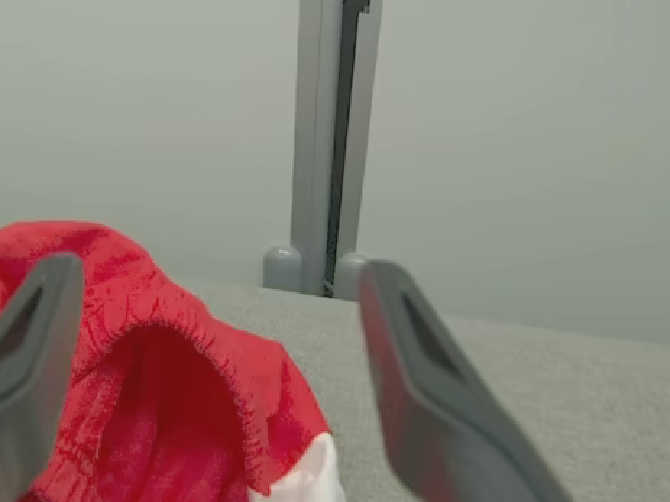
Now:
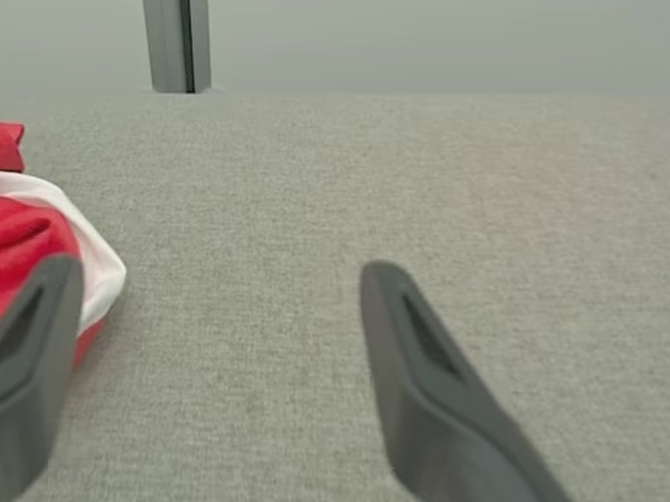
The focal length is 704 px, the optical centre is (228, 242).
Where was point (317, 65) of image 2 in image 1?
[477, 245]
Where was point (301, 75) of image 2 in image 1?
[457, 253]
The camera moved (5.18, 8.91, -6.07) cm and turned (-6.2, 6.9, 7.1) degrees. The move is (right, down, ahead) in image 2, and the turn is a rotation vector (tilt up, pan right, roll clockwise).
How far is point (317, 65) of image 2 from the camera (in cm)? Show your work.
Match in image 1: (477, 245)
Lens distortion: small
With the camera's turn undone = (477, 245) rotated by (6.2, -6.9, -7.1) degrees = (381, 145)
Parallax in y = 145 - 65 = 80 px
Pixels from centre = 145 - 242 = -97 px
Depth = (focal length · move down - pixels from centre · move ahead) / parallax = (704 · 8.91 - (-97) · (-6.07)) / 80 = (6272.64 - 588.79) / 80 = 5683.85 / 80 = 71.0 cm
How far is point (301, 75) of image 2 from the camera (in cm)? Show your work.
Match in image 1: (457, 253)
Lens distortion: small
With the camera's turn undone = (457, 253) rotated by (6.2, -6.9, -7.1) degrees = (363, 155)
Parallax in y = 155 - 75 = 80 px
Pixels from centre = 155 - 242 = -87 px
Depth = (focal length · move down - pixels from centre · move ahead) / parallax = (704 · 8.91 - (-87) · (-6.07)) / 80 = (6272.64 - 528.09) / 80 = 5744.55 / 80 = 71.8 cm
